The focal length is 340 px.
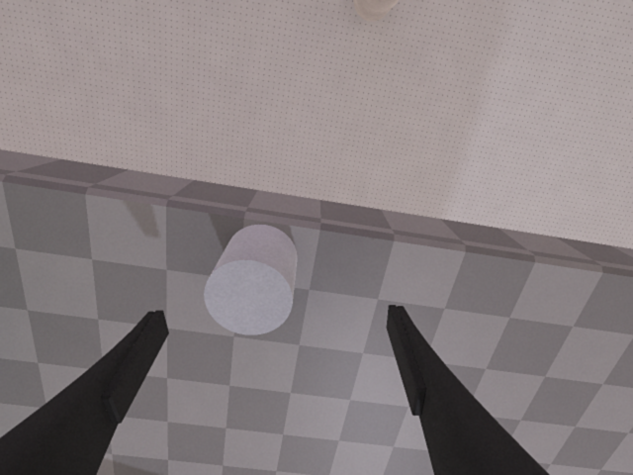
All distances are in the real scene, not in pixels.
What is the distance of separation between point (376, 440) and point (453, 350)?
58 mm

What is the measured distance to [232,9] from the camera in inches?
31.67

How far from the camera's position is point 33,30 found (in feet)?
2.690

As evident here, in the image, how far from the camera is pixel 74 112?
2.927 ft

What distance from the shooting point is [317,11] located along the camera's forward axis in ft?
2.646

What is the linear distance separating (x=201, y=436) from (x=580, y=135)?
113.5cm

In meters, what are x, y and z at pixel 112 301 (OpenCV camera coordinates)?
(-0.074, 0.023, 0.125)

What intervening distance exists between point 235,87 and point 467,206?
2.343 feet

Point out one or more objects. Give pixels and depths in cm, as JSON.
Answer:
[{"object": "cap", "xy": [253, 281], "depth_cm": 9.2}]

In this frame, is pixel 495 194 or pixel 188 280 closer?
pixel 188 280

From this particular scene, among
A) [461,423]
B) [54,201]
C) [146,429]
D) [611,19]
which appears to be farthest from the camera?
[611,19]

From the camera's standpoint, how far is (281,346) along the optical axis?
13.4cm

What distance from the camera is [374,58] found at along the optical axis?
0.846 metres

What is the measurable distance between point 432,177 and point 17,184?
96.4cm

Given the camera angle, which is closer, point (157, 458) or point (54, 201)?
point (54, 201)

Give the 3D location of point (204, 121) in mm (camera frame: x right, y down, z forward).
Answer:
(-295, -305, 902)

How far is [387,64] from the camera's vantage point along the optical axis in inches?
33.50

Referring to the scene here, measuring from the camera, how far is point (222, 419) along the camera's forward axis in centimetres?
14.9
